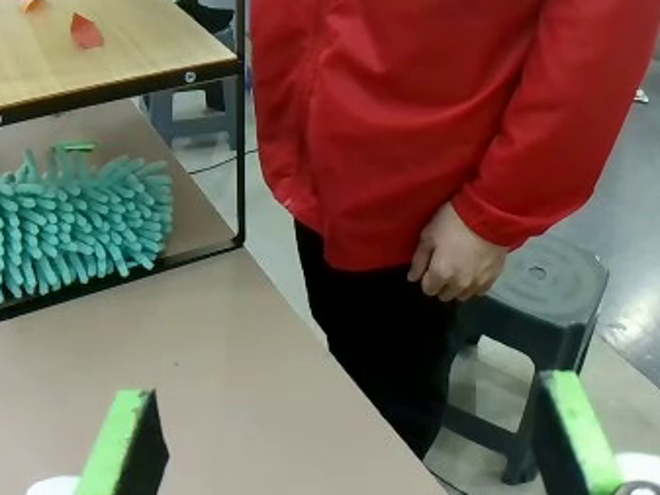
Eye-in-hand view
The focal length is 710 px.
> the depth at pixel (x=369, y=96)? No need to be exact.
22 inches
> Camera-wise, pixel (x=30, y=427) or pixel (x=126, y=177), which is closer?
pixel (x=30, y=427)
> distance camera pixel (x=316, y=360)
No need to be exact.
19 inches
> Looking at this photo, what's the depth of pixel (x=496, y=214)? No need to be exact.
21 inches
> Give me the range from the camera to pixel (x=51, y=310). No need to be exact.
19 inches
> what depth is pixel (x=333, y=396) at
No need to be exact.
18 inches
